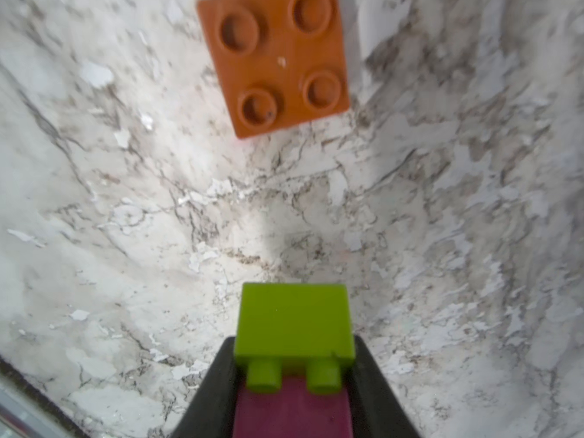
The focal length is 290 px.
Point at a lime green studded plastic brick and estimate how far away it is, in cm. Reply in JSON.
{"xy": [294, 320], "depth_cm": 8.1}
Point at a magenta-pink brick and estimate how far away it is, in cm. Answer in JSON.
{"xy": [292, 413], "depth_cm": 7.5}
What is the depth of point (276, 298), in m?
0.085
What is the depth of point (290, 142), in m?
0.102
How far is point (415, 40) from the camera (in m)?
0.090
